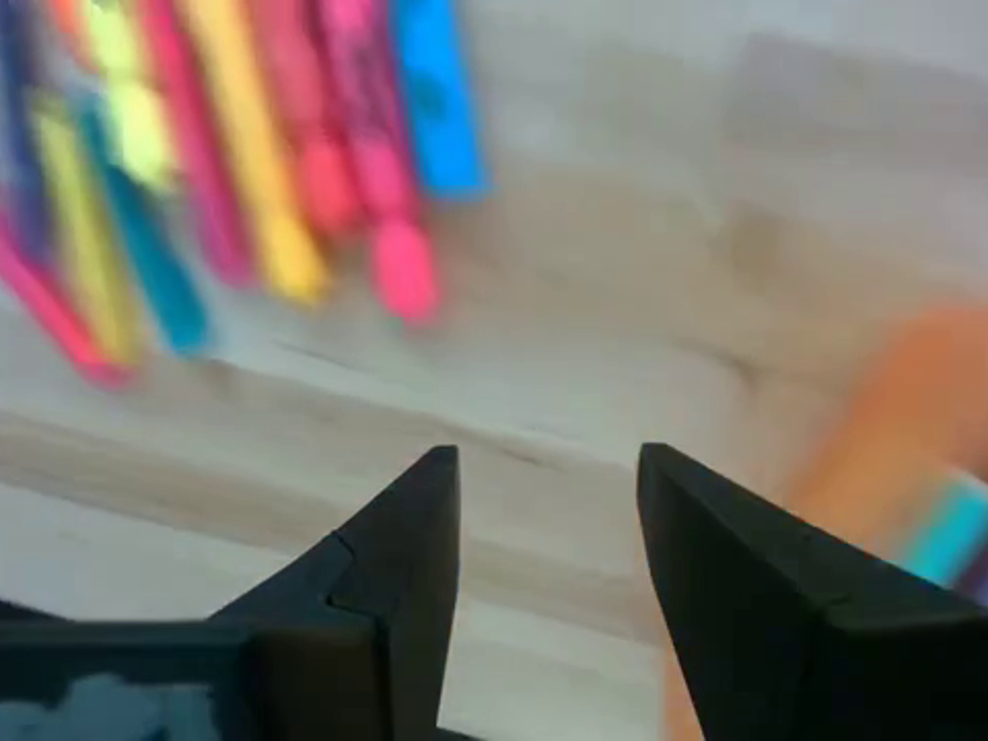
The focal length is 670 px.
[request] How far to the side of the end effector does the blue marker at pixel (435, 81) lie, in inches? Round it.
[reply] 1 left
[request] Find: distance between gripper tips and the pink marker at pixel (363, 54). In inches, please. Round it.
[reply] 5
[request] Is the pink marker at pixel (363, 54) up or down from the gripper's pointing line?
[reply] up
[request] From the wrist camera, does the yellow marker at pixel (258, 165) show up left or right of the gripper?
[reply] left
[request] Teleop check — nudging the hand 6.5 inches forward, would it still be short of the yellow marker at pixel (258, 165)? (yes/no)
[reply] No
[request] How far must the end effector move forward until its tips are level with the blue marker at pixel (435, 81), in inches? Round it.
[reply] 4
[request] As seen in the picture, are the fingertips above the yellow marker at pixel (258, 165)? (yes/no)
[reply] No
